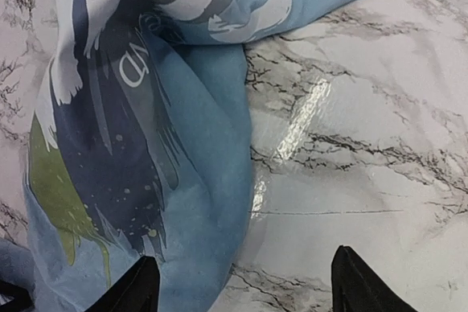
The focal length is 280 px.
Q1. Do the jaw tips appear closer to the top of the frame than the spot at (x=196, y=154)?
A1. no

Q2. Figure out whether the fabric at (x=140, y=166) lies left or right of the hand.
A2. left

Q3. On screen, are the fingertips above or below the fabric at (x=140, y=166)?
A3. below

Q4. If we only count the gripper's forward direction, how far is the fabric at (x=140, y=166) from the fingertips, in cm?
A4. 4.1

